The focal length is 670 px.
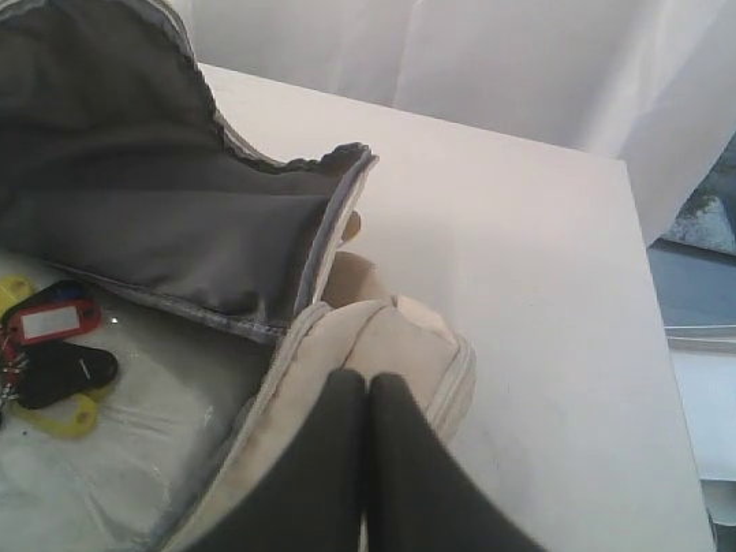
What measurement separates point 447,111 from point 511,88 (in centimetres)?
8.0

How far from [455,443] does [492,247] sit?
0.205 meters

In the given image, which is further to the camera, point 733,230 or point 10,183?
point 733,230

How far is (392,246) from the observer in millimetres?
599

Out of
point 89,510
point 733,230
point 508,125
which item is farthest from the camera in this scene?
point 733,230

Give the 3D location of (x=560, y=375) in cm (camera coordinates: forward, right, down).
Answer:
(54.5, 15.4, 7.9)

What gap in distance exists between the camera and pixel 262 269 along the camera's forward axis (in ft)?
1.289

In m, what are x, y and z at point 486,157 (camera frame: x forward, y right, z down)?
(0.708, 0.126, -0.125)

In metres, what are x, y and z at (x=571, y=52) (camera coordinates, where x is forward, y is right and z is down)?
(0.757, 0.231, -0.253)

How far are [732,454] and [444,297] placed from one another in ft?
3.247

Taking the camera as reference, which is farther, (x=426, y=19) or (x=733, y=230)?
(x=733, y=230)

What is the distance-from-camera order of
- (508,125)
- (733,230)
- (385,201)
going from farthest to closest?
(733,230) > (508,125) > (385,201)

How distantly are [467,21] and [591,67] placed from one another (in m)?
0.162

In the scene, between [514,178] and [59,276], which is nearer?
[59,276]

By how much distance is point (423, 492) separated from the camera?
81 millimetres

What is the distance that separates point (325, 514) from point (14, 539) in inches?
12.37

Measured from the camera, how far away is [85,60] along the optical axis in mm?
393

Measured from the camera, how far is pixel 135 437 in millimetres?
371

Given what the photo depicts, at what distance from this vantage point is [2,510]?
33.1 cm

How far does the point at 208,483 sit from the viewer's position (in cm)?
36.8

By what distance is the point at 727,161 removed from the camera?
6.650 ft

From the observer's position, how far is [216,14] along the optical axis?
734 millimetres

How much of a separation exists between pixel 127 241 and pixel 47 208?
0.054 meters
